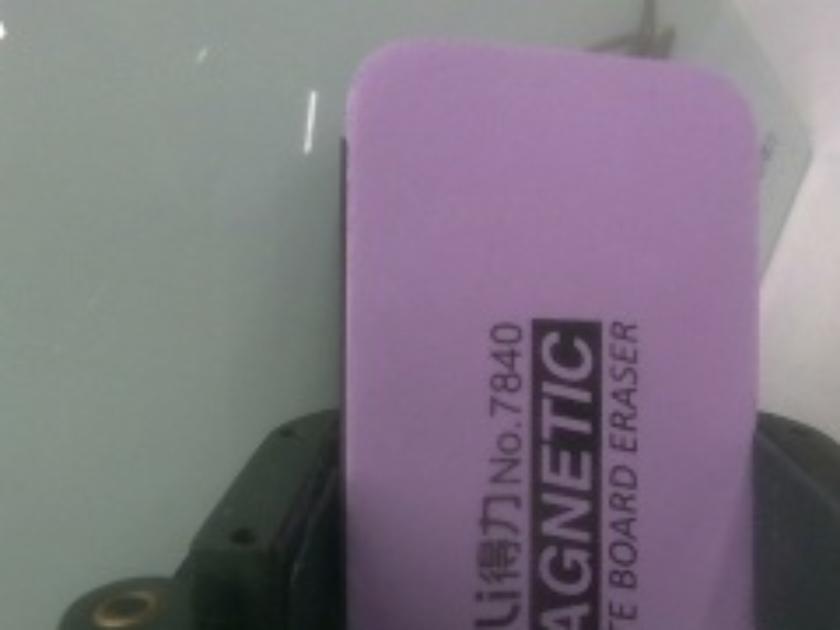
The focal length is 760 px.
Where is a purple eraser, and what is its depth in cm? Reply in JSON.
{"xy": [554, 166], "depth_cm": 8.2}
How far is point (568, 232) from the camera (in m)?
0.081
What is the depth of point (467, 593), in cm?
7.8
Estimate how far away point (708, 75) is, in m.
0.086
